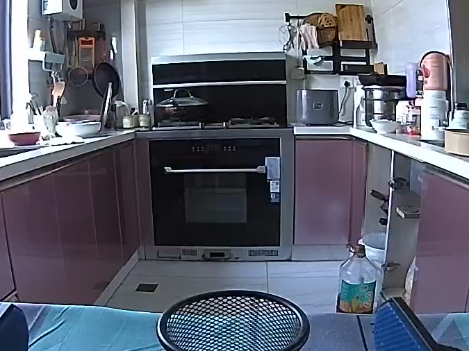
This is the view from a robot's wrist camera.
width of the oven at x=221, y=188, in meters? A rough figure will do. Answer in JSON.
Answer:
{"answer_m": 0.80}
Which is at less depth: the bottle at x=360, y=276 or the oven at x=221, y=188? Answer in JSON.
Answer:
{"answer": "bottle"}
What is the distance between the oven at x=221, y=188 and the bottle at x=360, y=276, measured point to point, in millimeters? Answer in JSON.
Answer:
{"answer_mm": 981}
